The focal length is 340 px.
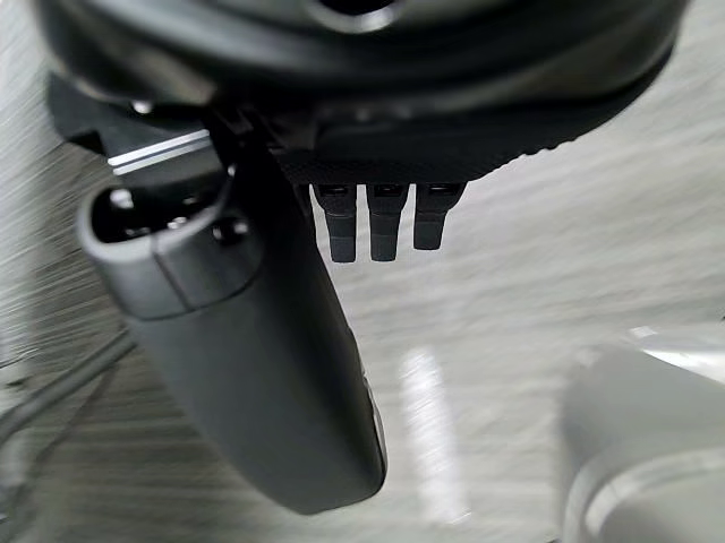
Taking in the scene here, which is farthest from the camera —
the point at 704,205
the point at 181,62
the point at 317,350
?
the point at 704,205

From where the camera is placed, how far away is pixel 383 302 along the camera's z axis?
677 millimetres

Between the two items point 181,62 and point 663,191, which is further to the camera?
point 663,191

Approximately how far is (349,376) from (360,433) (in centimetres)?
1.6

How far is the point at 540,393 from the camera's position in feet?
1.770

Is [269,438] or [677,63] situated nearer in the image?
[269,438]

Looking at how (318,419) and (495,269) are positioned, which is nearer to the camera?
(318,419)

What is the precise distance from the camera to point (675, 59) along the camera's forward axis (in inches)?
20.46

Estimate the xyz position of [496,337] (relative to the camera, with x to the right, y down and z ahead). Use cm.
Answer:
(21.9, 10.6, 57.9)

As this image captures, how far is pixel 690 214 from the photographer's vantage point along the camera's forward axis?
486 mm

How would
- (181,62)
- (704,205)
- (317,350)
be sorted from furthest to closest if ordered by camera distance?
1. (704,205)
2. (317,350)
3. (181,62)

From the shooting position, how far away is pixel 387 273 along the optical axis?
2.236 feet

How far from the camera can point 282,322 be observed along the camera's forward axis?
5.6cm

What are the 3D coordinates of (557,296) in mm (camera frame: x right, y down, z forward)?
(305, 35, 547)

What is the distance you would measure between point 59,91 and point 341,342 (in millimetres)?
59

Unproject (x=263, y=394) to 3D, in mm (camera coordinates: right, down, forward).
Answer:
(-18, 21, 60)

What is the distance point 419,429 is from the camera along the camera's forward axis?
2.018ft

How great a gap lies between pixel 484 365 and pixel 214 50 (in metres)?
0.610

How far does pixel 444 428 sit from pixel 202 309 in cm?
62.7

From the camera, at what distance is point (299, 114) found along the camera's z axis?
52 millimetres

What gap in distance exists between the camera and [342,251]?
164 millimetres

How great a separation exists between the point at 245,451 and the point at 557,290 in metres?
0.584

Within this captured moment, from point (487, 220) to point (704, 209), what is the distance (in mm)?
296
